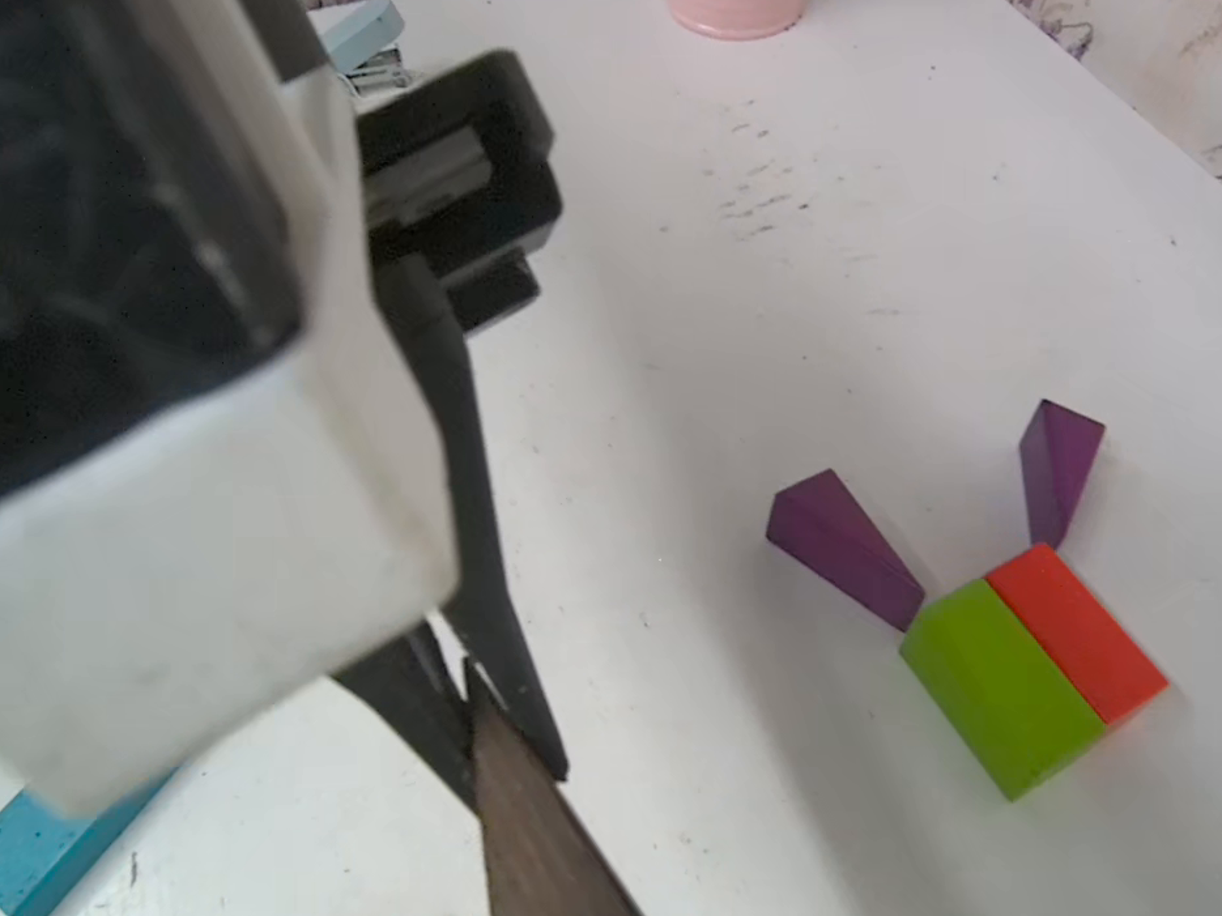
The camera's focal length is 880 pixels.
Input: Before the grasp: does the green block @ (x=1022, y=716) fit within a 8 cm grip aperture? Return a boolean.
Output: True
